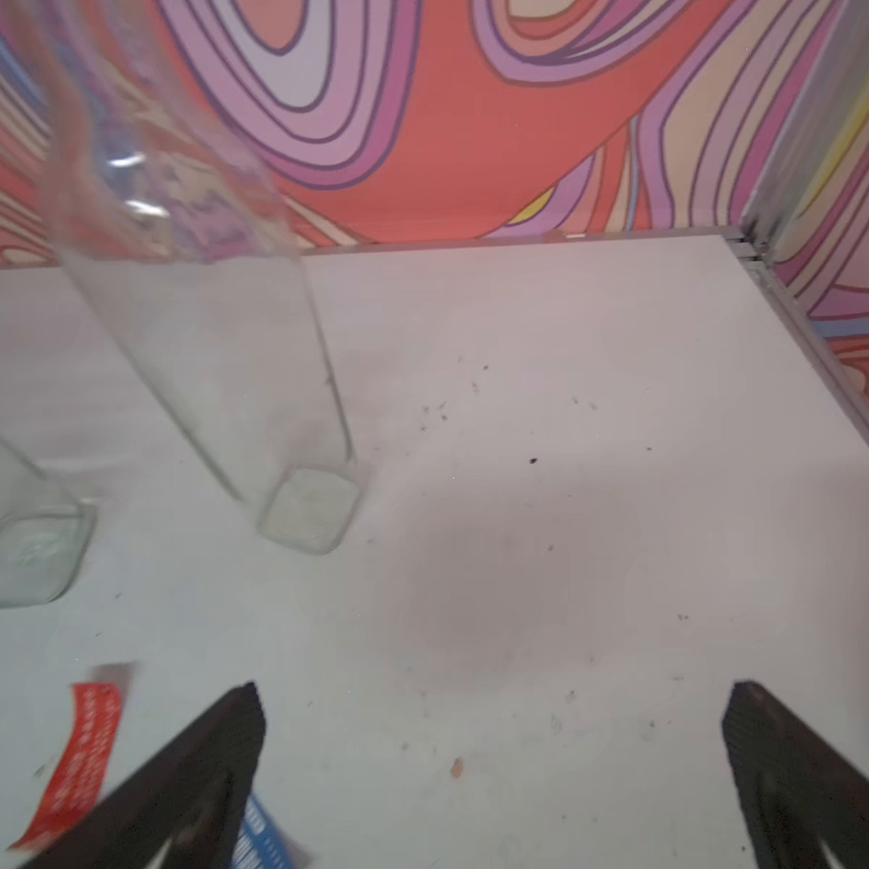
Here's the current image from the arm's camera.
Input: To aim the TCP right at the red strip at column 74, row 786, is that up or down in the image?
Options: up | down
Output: down
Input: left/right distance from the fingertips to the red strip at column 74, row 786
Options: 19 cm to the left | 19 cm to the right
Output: 19 cm to the left
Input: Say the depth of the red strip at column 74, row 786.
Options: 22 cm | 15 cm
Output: 22 cm
